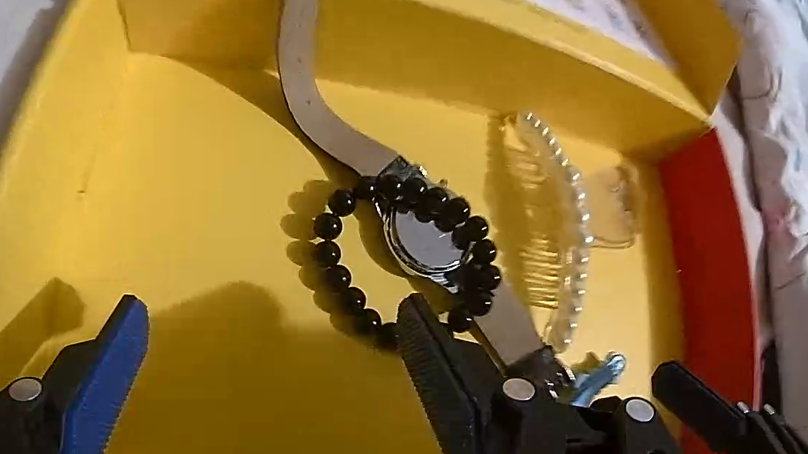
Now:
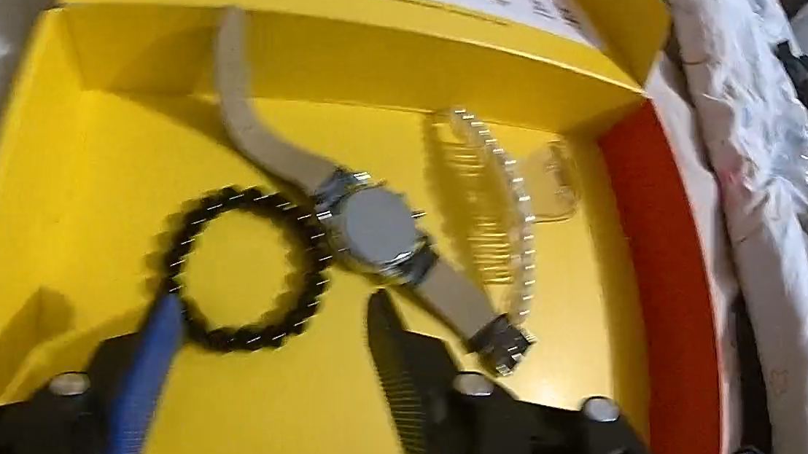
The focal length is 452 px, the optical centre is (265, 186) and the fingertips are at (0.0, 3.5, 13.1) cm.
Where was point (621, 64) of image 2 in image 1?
[690, 87]
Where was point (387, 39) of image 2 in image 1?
[462, 30]
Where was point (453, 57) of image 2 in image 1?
[527, 58]
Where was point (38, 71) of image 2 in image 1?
[81, 26]
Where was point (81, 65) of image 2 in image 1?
[129, 25]
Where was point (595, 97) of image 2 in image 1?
[662, 119]
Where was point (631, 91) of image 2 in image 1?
[696, 117]
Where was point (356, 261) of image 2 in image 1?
[401, 262]
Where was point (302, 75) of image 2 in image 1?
[368, 56]
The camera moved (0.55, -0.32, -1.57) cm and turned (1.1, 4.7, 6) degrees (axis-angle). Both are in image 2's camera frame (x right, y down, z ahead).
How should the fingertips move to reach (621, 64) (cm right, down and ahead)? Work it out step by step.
In image 1: (690, 87)
Lens distortion: too large to triangulate
Depth ~ 20.8 cm
Right of the camera ~ 22.1 cm
Down from the camera ~ -7.6 cm
From the fingertips = (right, down, depth) - fingertips = (22.1, -7.6, 20.8) - (0.0, 3.5, 13.1) = (22.1, -11.1, 7.7) cm
Between the fingers? no
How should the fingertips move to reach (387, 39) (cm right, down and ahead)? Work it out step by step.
In image 1: (462, 30)
Lens distortion: too large to triangulate
Depth ~ 18.0 cm
Right of the camera ~ 5.2 cm
Down from the camera ~ -6.2 cm
From the fingertips = (right, down, depth) - fingertips = (5.2, -6.2, 18.0) - (0.0, 3.5, 13.1) = (5.2, -9.7, 4.9) cm
Between the fingers? no
